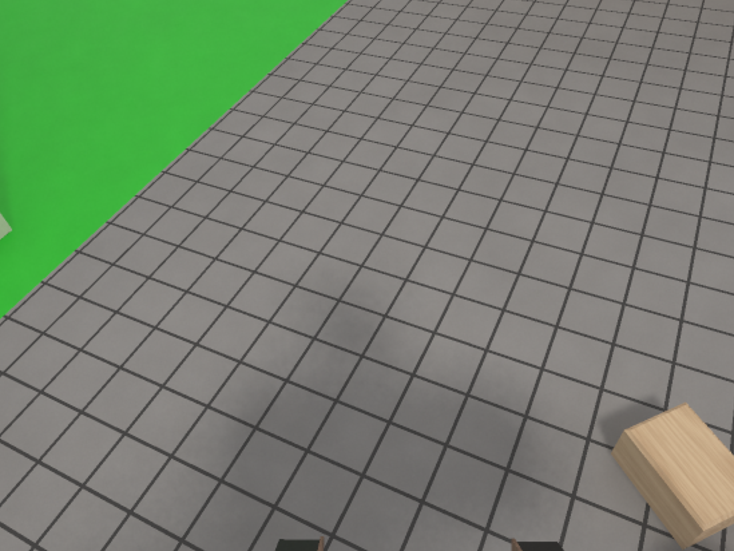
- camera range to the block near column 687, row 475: 20.9 cm.
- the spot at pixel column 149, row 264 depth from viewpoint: 33.6 cm.
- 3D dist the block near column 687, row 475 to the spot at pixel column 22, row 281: 149.4 cm.
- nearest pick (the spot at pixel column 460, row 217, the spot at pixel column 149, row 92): The spot at pixel column 460, row 217.
